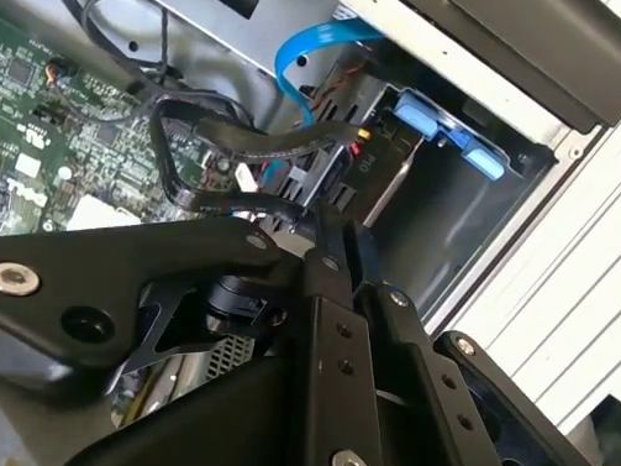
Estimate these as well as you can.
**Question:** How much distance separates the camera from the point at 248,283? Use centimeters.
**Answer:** 10.9 cm from the camera.

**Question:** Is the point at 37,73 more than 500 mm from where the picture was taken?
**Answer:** no

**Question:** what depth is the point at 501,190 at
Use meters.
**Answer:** It's 0.206 m away.

